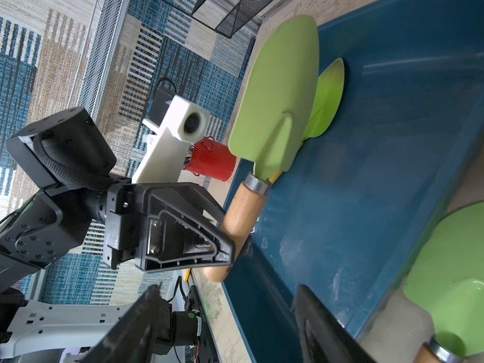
> State whether the box near 380,157 appears left or right of the gripper.
right
> What's the remaining forward stroke to the box near 380,157, in centimeters? Roughly is fine. Just the number.
14
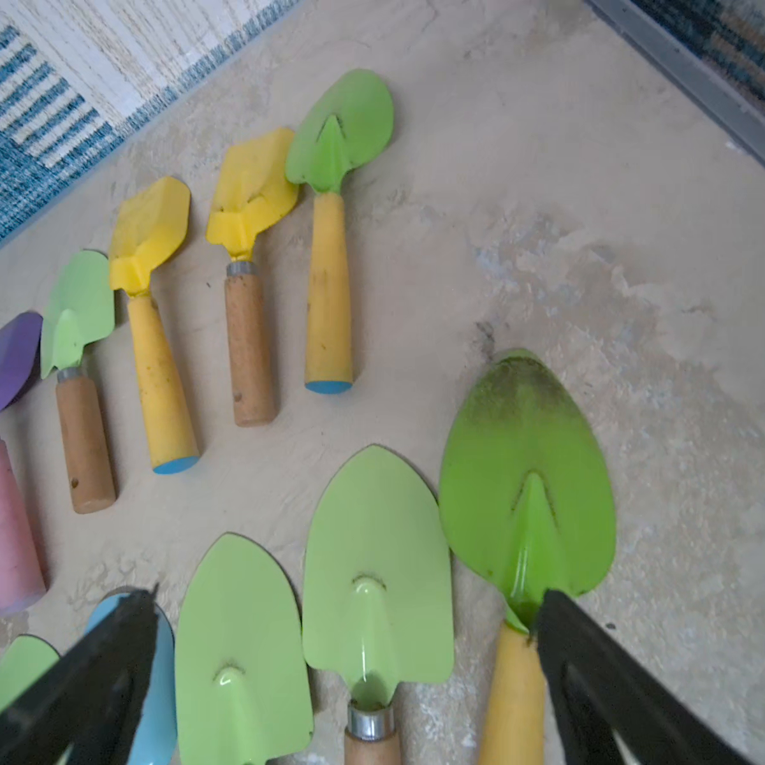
> State whether the green shovel near 527,477 appears left or right of the gripper.
right
> What's the remaining forward stroke to the green shovel near 527,477, in centimeters? Roughly is fine. Just the number.
8
